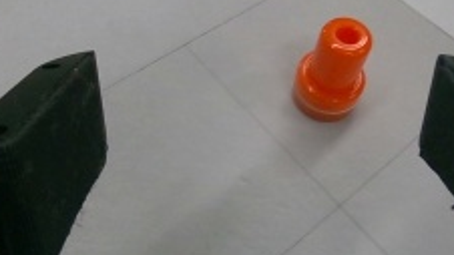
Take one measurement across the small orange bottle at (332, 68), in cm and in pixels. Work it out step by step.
Real span ≈ 2.4 cm
Edges: (306, 55), (364, 84)
Span in pixels = sqrt((364 - 306)^2 + (84 - 55)^2) = 65 px
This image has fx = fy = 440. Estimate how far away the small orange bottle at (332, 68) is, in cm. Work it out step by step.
Distance = focal length * real span / span in pixels = 440 * 2.4 / 65 = 16.2 cm
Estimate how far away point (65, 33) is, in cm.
18.5
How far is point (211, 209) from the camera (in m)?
0.15
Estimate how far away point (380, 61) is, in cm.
18.6
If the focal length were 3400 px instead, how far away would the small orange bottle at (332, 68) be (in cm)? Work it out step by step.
Distance = focal length * real span / span in pixels = 3400 * 2.4 / 65 = 125.5 cm
